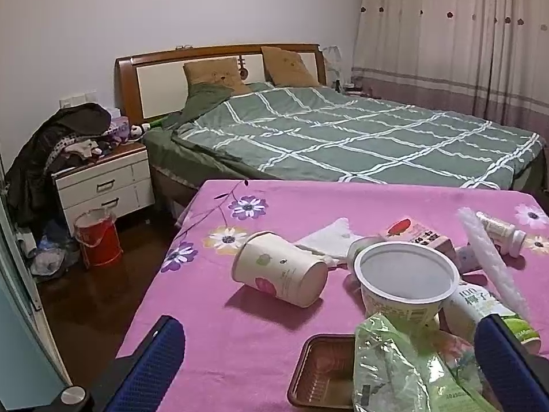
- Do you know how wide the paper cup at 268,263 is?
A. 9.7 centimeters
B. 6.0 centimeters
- B
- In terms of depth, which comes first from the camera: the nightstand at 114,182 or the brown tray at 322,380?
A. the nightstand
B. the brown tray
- B
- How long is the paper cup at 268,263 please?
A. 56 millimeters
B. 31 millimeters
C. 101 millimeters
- C
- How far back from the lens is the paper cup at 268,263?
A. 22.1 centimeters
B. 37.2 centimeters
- B
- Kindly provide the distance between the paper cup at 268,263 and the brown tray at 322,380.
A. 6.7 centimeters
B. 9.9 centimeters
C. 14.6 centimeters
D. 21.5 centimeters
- C
